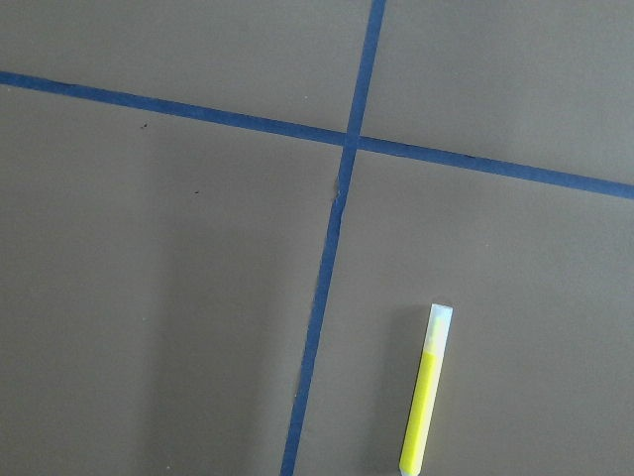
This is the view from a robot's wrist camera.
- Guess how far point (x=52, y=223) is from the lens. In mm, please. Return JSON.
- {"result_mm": 362}
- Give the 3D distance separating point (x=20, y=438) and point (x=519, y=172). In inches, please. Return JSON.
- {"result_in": 17.6}
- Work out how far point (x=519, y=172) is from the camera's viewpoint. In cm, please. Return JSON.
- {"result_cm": 34.3}
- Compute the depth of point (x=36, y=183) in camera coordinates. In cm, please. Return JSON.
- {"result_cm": 36.2}
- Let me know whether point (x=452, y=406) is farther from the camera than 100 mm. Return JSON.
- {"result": true}
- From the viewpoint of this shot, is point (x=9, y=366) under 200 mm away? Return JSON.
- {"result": false}
